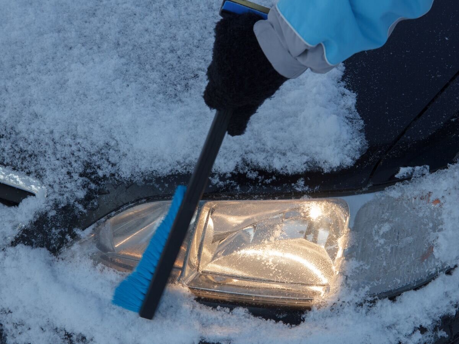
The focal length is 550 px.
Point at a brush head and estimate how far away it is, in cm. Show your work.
Position in the image: (147, 261)
Endpoints: (124, 307), (184, 186)
Size in pixels = sqrt((184 - 124)**2 + (307 - 186)**2) = 135 px
Actual size ~ 16.9 cm
Distance = focal length * actual size / size in pixels = 550 * 16.9 / 135 = 68.9 cm
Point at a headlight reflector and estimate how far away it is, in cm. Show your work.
Position in the image: (266, 250)
Endpoints: (186, 263), (344, 239)
Size in pixels = sqrt((344 - 186)**2 + (263 - 239)**2) = 160 px
Actual size ~ 19.6 cm
Distance = focal length * actual size / size in pixels = 550 * 19.6 / 160 = 67.4 cm
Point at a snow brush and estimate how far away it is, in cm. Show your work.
Position in the image: (170, 231)
Endpoints: (132, 310), (229, 110)
Size in pixels = sqrt((229 - 132)**2 + (310 - 110)**2) = 222 px
Actual size ~ 26.9 cm
Distance = focal length * actual size / size in pixels = 550 * 26.9 / 222 = 66.6 cm
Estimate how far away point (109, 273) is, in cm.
69.1
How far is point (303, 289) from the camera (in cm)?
68.3
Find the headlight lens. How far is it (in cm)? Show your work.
Position in the image: (287, 247)
Endpoints: (83, 244), (430, 244)
Size in pixels = 430 - 83 = 347 px
Actual size ~ 42.9 cm
Distance = focal length * actual size / size in pixels = 550 * 42.9 / 347 = 68.0 cm
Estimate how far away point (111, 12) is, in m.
0.747
